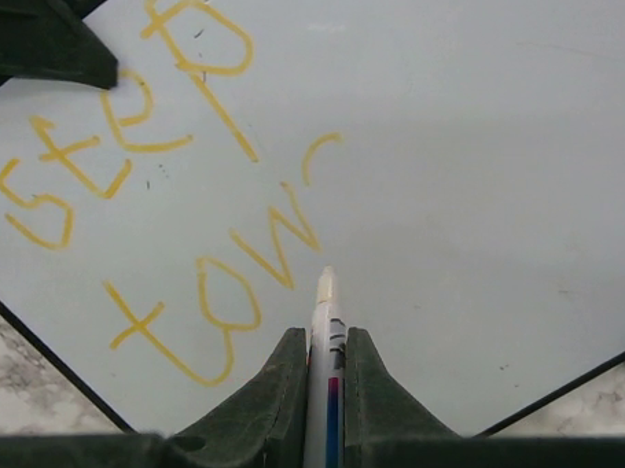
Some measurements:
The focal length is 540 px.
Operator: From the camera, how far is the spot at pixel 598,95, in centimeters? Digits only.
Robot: 25.8
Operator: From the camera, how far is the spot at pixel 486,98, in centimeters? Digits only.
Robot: 26.2
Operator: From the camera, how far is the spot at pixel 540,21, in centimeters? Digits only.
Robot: 25.4
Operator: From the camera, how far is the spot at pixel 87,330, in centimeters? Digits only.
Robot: 28.5
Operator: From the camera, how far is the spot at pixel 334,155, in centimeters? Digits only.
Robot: 25.8
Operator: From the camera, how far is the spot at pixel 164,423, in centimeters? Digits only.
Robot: 29.9
